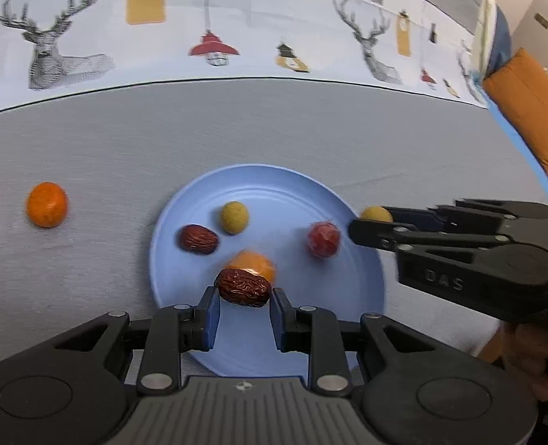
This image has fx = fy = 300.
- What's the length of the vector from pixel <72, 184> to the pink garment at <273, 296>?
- This photo doesn't show any pink garment.
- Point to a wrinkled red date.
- <243, 287>
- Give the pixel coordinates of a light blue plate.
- <360, 287>
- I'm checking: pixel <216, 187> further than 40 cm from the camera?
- No.
